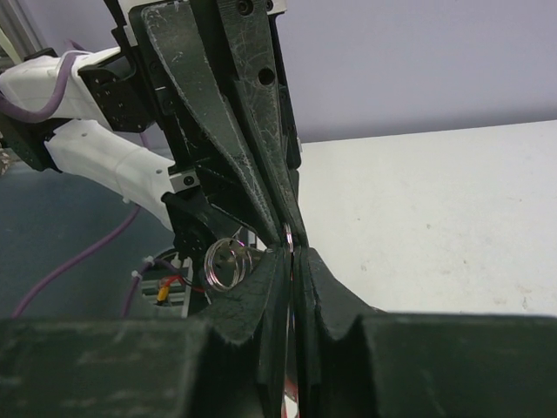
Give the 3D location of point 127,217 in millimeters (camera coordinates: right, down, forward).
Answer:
(-229, 13, 587)

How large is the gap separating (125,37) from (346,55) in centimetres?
41.9

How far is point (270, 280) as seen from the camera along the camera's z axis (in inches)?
4.18

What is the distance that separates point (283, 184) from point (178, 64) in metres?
0.069

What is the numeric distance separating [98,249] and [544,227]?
0.626 m

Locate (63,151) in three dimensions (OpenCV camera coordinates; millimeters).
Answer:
(-254, -69, 460)

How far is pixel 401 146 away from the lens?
0.656 meters

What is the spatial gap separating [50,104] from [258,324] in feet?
1.333

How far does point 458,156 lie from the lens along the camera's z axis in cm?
62.3

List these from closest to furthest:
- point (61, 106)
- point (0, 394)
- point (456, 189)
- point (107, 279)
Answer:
point (0, 394) < point (61, 106) < point (107, 279) < point (456, 189)

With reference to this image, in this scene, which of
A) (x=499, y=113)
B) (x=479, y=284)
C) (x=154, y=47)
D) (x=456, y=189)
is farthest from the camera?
(x=499, y=113)

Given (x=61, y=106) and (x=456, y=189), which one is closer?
(x=61, y=106)

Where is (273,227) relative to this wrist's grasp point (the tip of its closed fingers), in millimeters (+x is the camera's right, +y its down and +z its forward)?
(-7, -10, 8)

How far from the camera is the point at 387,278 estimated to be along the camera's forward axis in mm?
469

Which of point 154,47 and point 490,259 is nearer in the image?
point 154,47

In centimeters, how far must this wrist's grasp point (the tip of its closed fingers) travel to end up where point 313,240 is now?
37.9

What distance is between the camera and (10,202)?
2.104 feet

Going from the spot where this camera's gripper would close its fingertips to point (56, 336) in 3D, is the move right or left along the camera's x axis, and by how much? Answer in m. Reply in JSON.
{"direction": "left", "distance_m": 0.025}

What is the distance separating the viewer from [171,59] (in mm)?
165

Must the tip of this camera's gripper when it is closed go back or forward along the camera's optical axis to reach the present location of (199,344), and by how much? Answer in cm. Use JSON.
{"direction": "back", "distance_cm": 11.0}

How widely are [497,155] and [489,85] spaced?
0.129 meters

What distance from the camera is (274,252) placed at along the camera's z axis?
5.38 inches

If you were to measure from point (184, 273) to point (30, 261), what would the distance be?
0.235 m

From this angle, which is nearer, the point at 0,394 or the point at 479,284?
the point at 0,394

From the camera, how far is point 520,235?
0.494 metres

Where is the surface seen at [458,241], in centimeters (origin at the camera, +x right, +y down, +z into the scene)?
(24.4, 4.4, 49.8)

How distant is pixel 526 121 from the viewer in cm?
69.2
